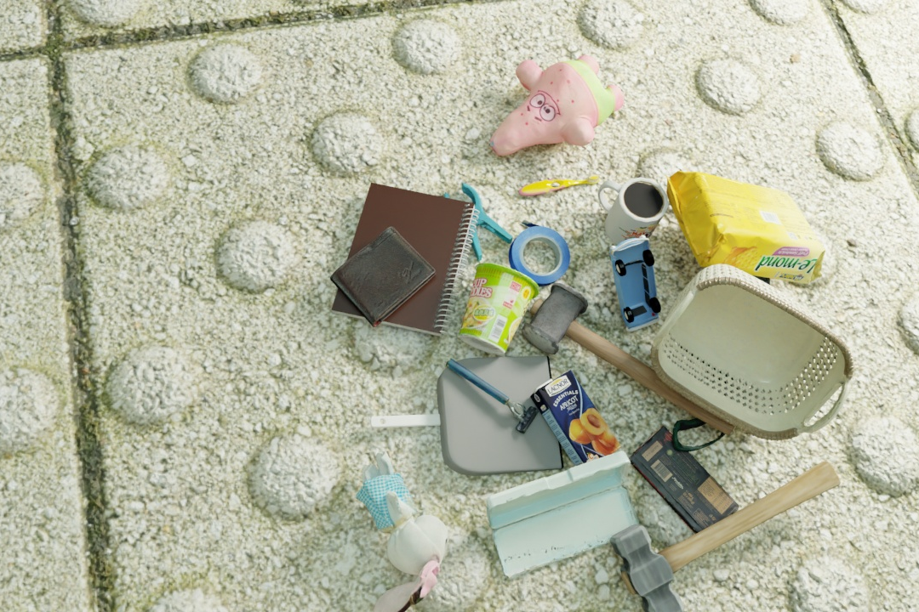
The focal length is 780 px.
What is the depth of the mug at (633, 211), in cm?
119.1
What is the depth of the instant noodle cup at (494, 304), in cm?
110.9
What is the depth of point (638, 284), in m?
1.10
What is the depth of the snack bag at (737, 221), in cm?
115.8
